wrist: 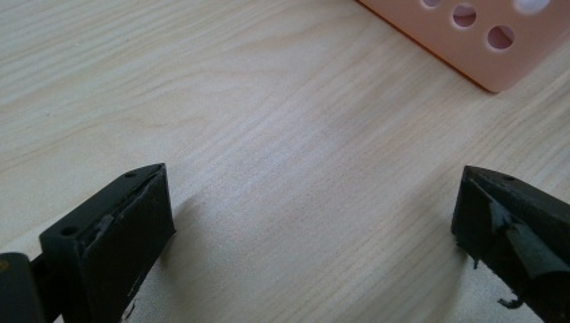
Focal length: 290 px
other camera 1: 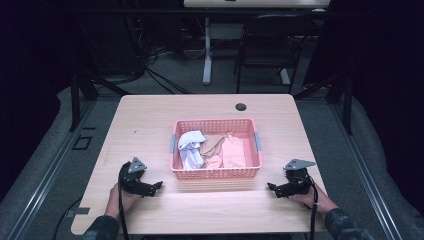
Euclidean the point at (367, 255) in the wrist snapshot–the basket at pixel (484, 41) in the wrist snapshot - 9.0 cm.
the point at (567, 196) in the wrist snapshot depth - 10.1 cm.
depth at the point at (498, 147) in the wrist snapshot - 11.0 cm.
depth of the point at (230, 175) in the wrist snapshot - 10.5 cm.
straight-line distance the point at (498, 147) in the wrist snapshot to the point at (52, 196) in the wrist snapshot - 16.4 cm.
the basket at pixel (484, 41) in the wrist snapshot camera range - 10.7 cm.
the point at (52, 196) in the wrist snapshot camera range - 10.2 cm.
